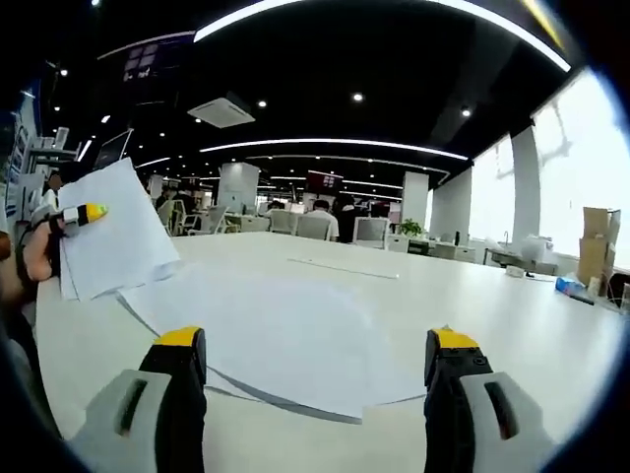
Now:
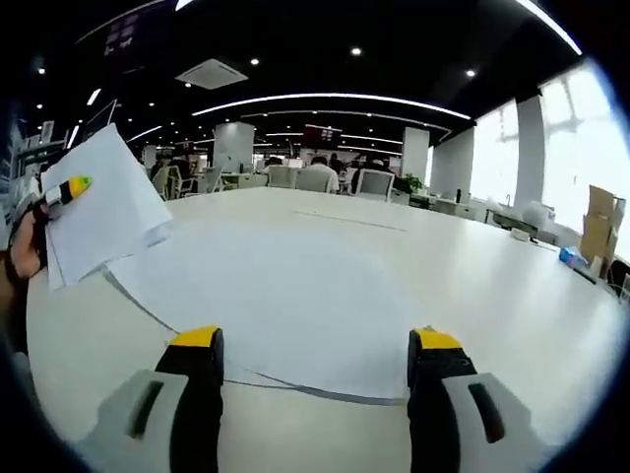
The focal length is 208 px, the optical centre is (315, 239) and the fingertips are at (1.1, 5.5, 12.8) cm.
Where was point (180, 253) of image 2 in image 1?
[189, 291]
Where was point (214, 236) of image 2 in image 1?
[220, 278]
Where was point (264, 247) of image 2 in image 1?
[265, 293]
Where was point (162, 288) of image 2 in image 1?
[174, 319]
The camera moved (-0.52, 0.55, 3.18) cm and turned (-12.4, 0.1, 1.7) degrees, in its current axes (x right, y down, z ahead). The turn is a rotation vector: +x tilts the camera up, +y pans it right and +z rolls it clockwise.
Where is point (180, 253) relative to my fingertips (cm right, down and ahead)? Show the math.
In image 1: (189, 291)
Lens distortion: large, but it has little effect on this depth
With the camera's turn undone = (189, 291) rotated by (12.4, -0.1, -1.7) degrees = (193, 249)
Shift in x = 193 - 180 = 13 px
Pixels from centre = 193 - 315 = -122 px
Depth = (focal length * move right - pixels from centre * move ahead) / shift = (208 * (-0.52) - (-122) * 3.18) / 13 = (-108.16 - (-387.96)) / 13 = 279.8 / 13 = 21.5 cm
Right of the camera: about -16.4 cm
Down from the camera: about 1.8 cm
From the fingertips = (right, down, depth) - fingertips = (-16.4, 1.8, 21.5) - (1.1, 5.5, 12.8) = (-17.5, -3.7, 8.7) cm
Would the fingertips close on that exact spot? no
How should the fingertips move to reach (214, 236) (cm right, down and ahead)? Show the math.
In image 1: (220, 278)
Lens distortion: small
With the camera's turn undone = (220, 278) rotated by (12.4, -0.1, -1.7) degrees = (222, 235)
Shift in x = 222 - 214 = 8 px, too small to triangulate
Depth: about 29.9 cm
Right of the camera: about -15.9 cm
Down from the camera: about -0.5 cm
From the fingertips = (right, down, depth) - fingertips = (-15.9, -0.5, 29.9) - (1.1, 5.5, 12.8) = (-17.0, -6.0, 17.1) cm
Would the fingertips close on that exact spot? no
